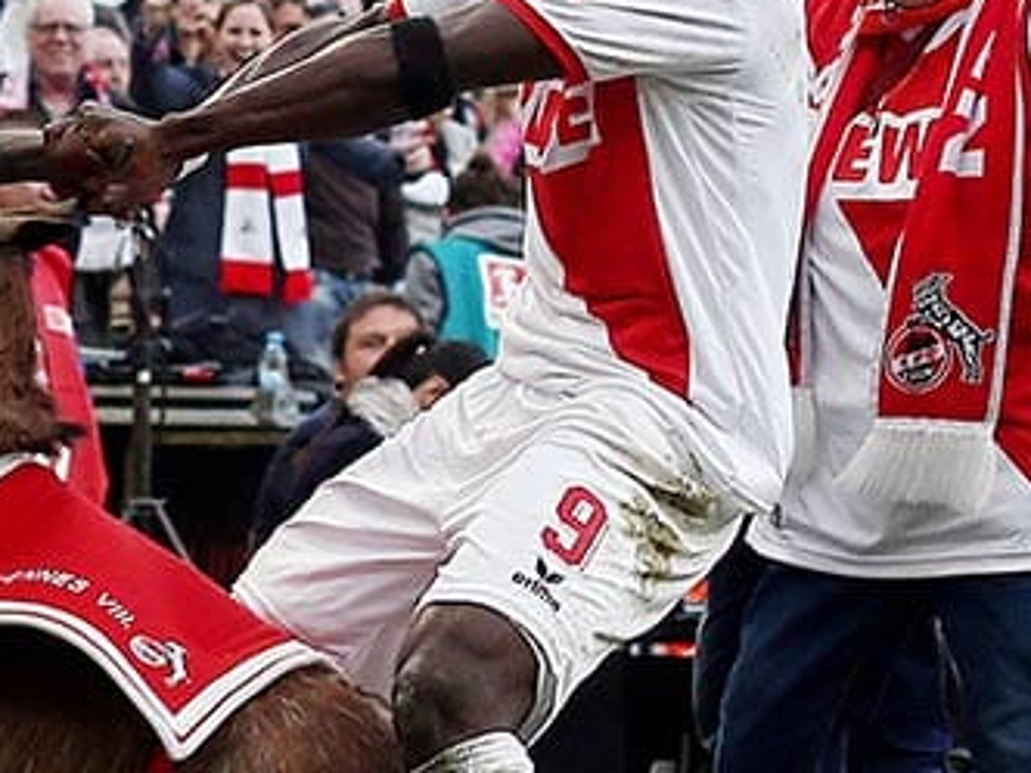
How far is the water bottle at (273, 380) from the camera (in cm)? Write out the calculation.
Endpoints: (277, 330), (277, 427)
Actual size ≈ 33.2 cm
Size in the image = 427 − 330 = 97 px
Focal length ≈ 3580 px
Distance from the camera = focal length × actual size / size in the image = 3580 × 33.2 / 97 = 1225.3 cm
